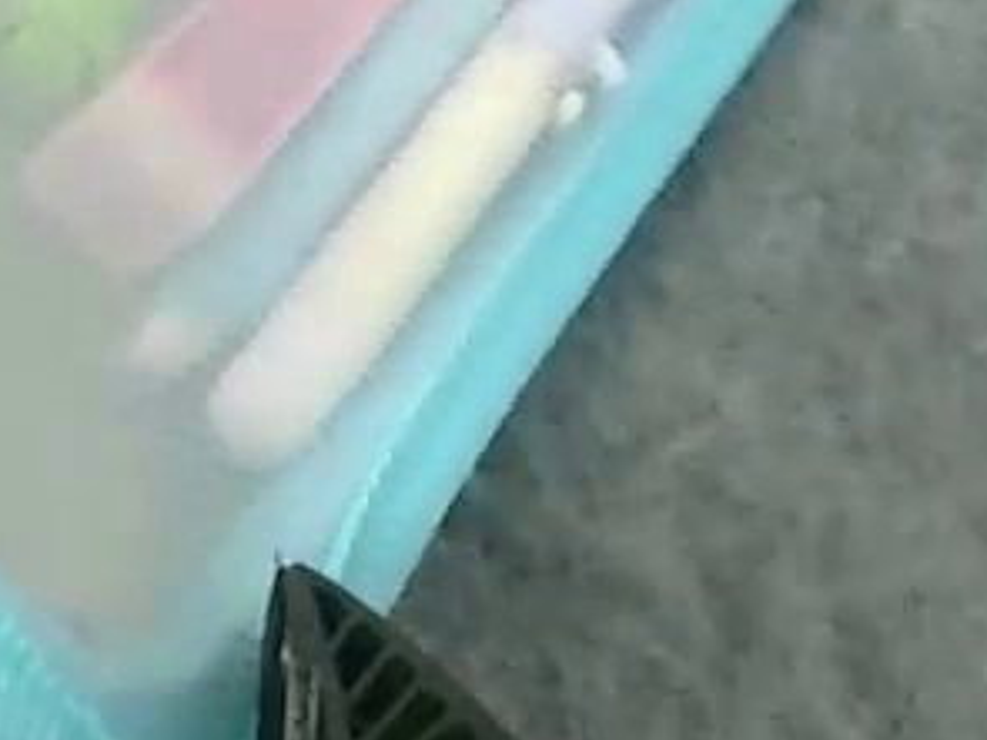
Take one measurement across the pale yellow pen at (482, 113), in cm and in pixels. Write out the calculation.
Real span ≈ 1.3 cm
Opposite edges: (450, 87), (528, 149)
Span in pixels = √((528 - 450)² + (149 - 87)²) = 100 px
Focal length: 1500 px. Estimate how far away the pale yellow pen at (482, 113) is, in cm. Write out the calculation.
Depth = focal length · real span / span in pixels = 1500 · 1.3 / 100 = 19.5 cm
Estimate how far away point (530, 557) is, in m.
0.206
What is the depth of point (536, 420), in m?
0.209
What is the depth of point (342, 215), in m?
0.189
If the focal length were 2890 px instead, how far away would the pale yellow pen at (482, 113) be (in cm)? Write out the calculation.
Depth = focal length · real span / span in pixels = 2890 · 1.3 / 100 = 37.6 cm
